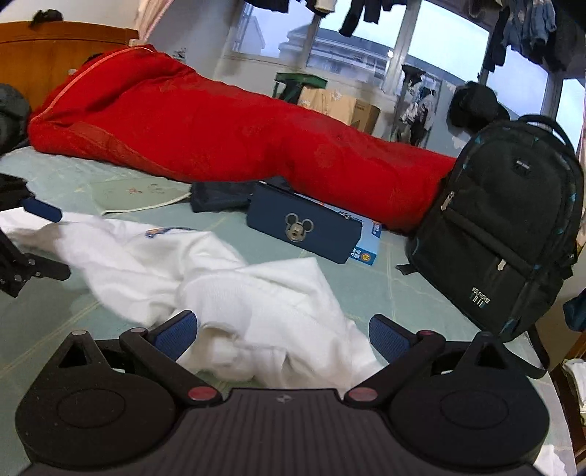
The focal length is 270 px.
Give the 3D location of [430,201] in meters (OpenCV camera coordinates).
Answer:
(0.346, -0.119, 0.568)

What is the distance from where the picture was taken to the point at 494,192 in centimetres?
38.8

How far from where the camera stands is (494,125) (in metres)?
0.397

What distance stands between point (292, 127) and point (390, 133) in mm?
1371

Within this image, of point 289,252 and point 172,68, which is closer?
point 289,252

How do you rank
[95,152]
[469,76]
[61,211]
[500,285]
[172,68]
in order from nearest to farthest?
1. [61,211]
2. [500,285]
3. [95,152]
4. [172,68]
5. [469,76]

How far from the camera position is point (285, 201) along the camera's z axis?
17.95 inches

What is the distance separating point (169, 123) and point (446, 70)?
2376 mm

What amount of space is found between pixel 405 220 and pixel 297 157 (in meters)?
0.290

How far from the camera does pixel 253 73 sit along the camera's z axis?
6.740 feet

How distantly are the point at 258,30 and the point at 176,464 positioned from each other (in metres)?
2.849

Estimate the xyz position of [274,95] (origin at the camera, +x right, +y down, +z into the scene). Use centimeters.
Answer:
(-6.3, -112.9, 173.2)

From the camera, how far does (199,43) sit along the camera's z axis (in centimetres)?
171.4

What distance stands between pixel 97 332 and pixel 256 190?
343 millimetres

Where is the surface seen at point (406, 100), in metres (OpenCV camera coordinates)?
(0.845, -1.039, 1.528)

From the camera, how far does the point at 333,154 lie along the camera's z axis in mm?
579

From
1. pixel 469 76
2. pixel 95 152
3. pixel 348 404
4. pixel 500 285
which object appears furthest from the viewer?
pixel 469 76

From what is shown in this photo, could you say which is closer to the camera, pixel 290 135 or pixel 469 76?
pixel 290 135

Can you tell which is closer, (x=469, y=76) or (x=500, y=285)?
(x=500, y=285)

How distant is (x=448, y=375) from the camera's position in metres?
0.058

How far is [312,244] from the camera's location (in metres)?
0.461

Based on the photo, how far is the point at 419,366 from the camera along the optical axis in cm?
6.6

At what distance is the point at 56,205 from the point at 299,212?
1.486 ft
